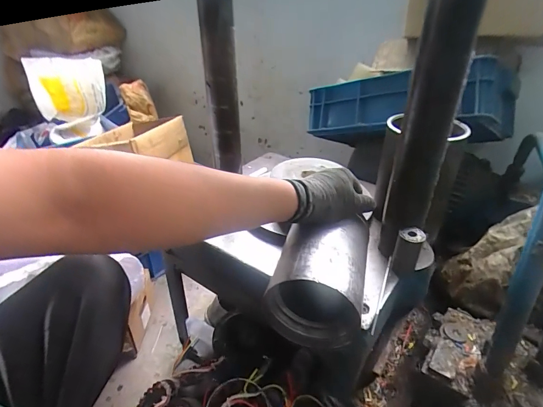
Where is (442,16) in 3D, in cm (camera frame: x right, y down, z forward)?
(19.2, -21.0, 39.5)

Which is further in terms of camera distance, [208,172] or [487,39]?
[487,39]

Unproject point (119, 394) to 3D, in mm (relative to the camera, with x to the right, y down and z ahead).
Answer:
(-361, 454, 836)

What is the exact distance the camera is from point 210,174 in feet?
1.293

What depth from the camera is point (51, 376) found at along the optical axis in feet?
1.532

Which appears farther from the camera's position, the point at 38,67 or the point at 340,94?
the point at 38,67

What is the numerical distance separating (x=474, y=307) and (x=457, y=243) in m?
0.249

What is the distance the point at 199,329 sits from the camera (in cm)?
83.8

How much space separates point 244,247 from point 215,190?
241 millimetres

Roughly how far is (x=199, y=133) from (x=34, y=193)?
4.612ft

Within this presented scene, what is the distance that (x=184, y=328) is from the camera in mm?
854

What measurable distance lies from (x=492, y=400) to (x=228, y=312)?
0.575 m

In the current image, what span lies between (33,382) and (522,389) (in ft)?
2.156

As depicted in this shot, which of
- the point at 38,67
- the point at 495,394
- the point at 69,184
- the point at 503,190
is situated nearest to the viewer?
the point at 69,184

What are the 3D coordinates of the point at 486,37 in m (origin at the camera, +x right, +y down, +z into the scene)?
(0.400, -0.309, 0.656)

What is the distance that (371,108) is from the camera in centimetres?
85.1

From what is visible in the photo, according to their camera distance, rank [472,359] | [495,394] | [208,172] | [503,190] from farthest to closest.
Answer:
[503,190]
[472,359]
[495,394]
[208,172]

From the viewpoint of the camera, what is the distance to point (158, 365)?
2.948 ft

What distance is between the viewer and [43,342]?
46.0 centimetres

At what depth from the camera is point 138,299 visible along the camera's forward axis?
0.920 m

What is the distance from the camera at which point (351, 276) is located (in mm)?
414

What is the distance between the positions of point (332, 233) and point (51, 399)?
43.0cm

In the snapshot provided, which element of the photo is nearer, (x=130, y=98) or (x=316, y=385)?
(x=316, y=385)
